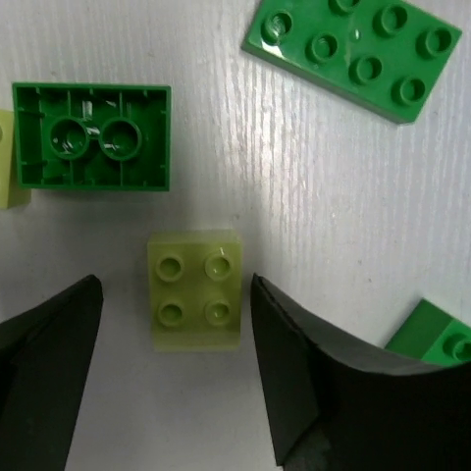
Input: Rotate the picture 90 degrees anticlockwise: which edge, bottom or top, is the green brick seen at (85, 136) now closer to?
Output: bottom
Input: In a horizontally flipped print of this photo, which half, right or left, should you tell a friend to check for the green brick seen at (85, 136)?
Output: right
